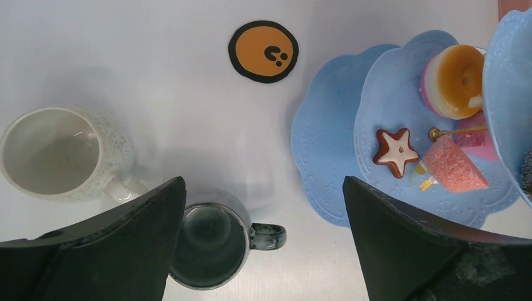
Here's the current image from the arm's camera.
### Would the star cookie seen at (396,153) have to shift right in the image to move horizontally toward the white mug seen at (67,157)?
No.

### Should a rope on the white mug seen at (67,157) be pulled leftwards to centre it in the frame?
No.

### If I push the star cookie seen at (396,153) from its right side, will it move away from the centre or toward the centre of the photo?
Toward the centre.

